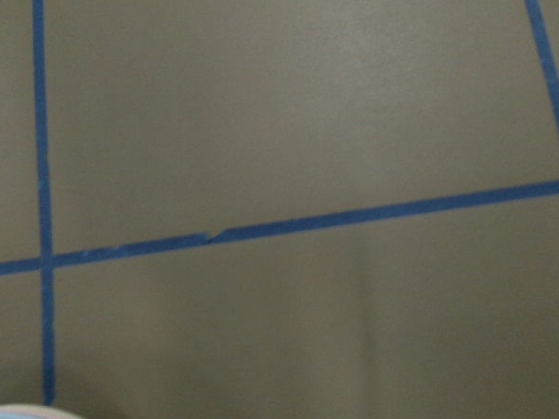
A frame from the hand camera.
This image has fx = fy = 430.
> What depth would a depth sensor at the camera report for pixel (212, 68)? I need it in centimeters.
around 35.3cm
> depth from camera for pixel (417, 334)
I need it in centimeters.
around 30.1cm
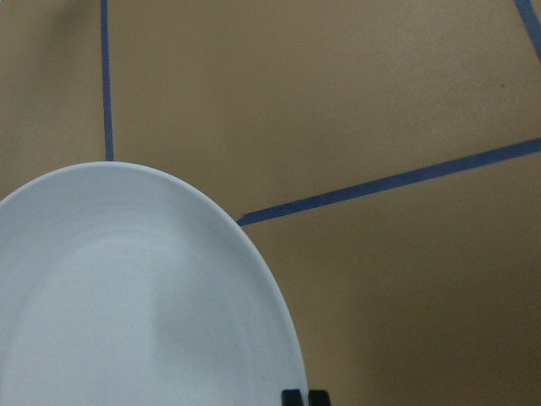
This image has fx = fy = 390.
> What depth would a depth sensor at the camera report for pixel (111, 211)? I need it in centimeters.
around 19.3cm
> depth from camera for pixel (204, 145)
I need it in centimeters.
around 37.8cm
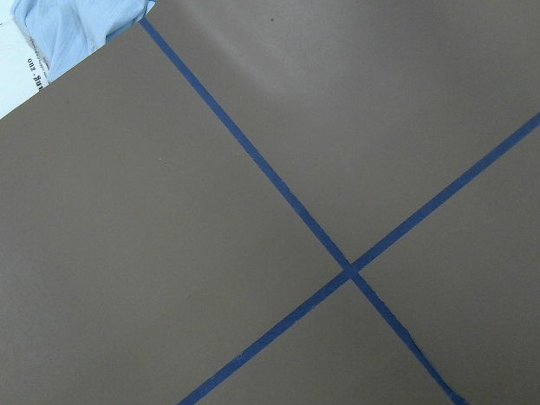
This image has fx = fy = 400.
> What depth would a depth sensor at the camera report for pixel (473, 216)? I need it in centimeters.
around 39.7cm
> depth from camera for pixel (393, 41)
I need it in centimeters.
around 45.5cm
